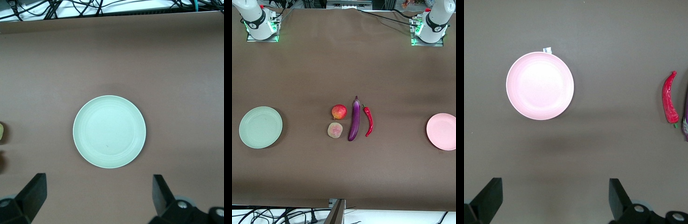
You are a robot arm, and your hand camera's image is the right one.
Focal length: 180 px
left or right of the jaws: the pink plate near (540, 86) left
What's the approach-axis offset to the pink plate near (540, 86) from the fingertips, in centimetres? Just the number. 38.7
